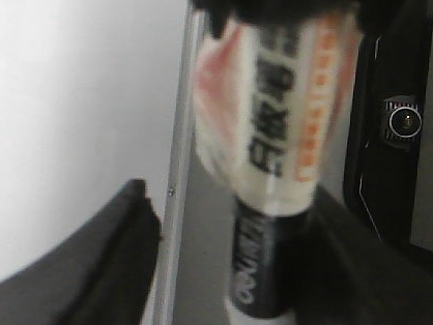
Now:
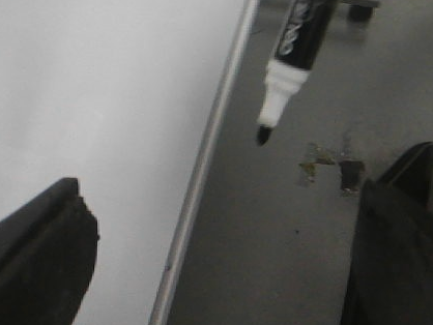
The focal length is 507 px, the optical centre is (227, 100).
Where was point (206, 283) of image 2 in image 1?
hidden
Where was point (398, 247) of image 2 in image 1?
on the gripper
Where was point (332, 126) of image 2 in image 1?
out of view
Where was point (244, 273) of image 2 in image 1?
hidden
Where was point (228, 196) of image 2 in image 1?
hidden
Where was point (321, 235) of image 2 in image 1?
hidden
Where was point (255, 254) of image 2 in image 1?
hidden
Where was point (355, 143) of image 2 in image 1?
out of view
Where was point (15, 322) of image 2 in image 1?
on the gripper
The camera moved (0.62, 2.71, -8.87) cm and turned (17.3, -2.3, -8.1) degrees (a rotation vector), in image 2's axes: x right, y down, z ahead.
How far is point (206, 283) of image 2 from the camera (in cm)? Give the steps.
Match in image 1: hidden, so can't triangulate
Depth by eye ≈ 103.0 cm
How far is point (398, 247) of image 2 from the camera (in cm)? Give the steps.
Match in image 1: it moves with the camera, so can't triangulate
Depth by eye ≈ 9.6 cm
